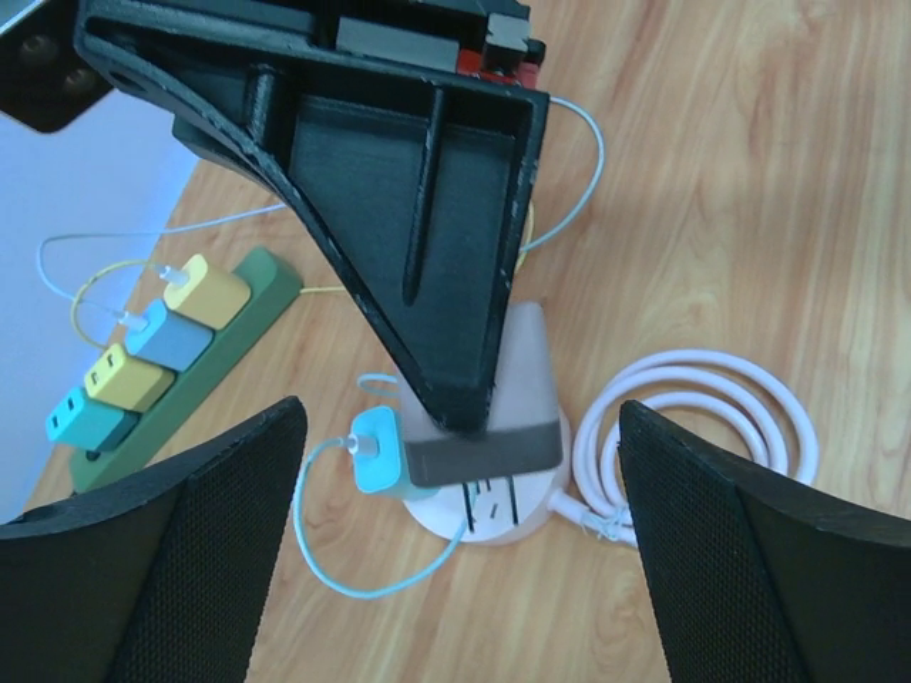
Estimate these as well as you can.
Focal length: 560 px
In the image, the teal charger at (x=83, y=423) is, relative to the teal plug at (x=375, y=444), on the left.
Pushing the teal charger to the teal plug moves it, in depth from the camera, closer
